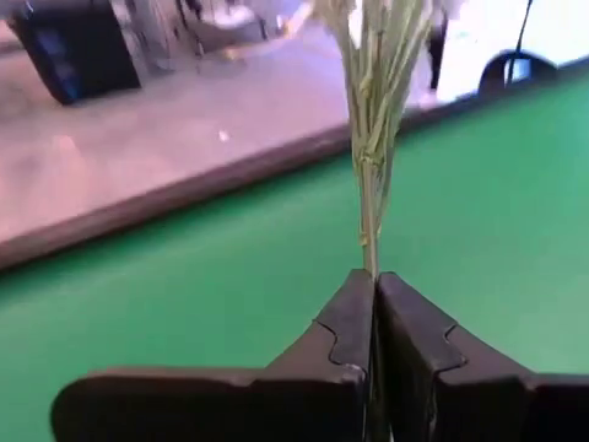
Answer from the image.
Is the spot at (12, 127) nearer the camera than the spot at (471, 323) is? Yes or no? No.
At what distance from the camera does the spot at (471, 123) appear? ~439 millimeters.
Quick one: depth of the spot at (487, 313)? ~251 millimeters.
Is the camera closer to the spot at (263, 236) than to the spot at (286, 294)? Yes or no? No.
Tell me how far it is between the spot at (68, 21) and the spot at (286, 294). ~2098 millimeters.
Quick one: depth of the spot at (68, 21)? ~1859 millimeters.
